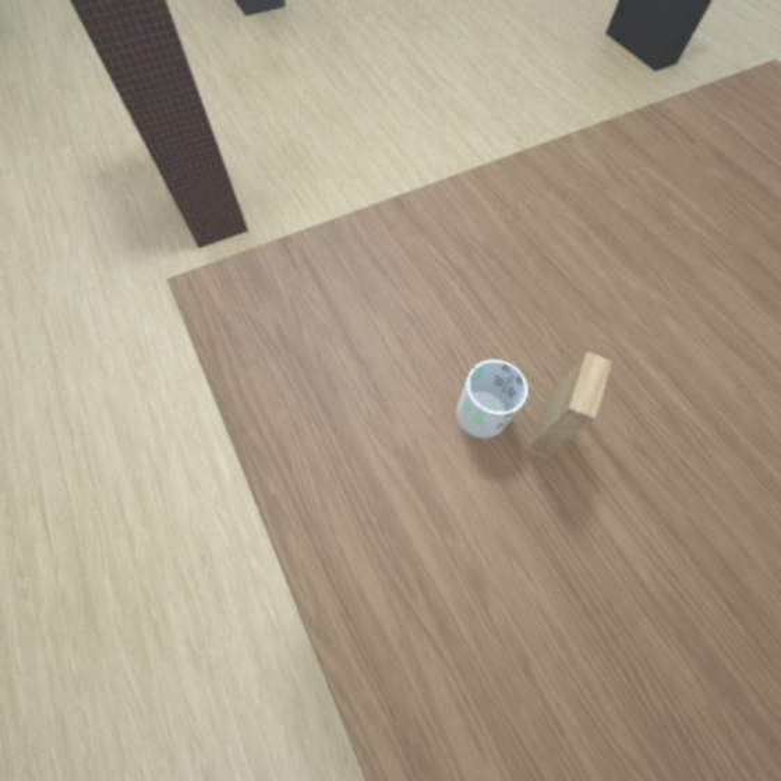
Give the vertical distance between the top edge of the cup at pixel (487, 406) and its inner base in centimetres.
6.0 cm.

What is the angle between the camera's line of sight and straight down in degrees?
25 deg.

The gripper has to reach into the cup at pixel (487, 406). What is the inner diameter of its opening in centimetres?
4.8 cm.

